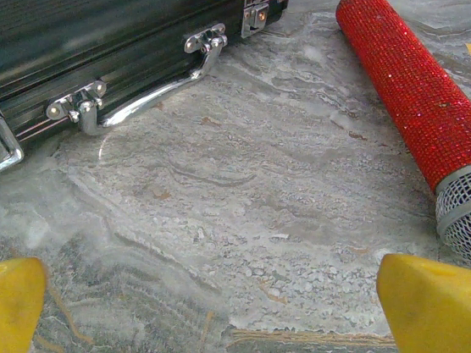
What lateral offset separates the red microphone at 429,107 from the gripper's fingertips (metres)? That's 0.125 m to the right.
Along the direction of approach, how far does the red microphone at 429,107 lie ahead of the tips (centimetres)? 11.1 cm forward.
